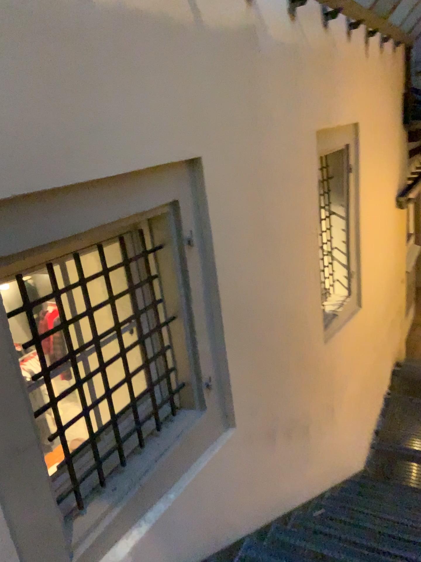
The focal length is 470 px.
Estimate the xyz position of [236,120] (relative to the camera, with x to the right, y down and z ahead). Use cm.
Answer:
(13, -74, 225)

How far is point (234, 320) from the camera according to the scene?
234cm

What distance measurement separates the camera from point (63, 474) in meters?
1.69

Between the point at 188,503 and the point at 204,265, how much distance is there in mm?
1024

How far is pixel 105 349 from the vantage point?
6.76 ft

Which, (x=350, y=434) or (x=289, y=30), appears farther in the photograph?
(x=350, y=434)

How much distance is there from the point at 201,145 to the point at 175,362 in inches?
37.9

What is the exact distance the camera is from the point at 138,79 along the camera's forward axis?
1.60 metres

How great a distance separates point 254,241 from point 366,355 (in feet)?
9.95

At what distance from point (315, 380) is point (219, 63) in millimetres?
2416

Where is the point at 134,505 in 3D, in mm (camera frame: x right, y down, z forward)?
(-283, 858, 1742)

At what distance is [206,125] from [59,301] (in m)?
0.98

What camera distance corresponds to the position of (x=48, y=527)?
1.38m

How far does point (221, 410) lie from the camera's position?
2.32 metres

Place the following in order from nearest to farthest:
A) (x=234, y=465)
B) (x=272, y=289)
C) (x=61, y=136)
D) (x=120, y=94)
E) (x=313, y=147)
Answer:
(x=61, y=136)
(x=120, y=94)
(x=234, y=465)
(x=272, y=289)
(x=313, y=147)

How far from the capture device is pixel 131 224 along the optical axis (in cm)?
186

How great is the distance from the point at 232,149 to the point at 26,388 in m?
1.43

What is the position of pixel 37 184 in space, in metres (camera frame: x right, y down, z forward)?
(-0.47, -0.24, 1.26)

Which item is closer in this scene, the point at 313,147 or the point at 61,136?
the point at 61,136

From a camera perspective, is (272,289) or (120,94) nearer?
(120,94)

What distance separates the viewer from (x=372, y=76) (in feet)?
14.5

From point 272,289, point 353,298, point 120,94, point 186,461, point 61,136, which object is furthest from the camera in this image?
point 353,298

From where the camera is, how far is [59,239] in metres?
1.41
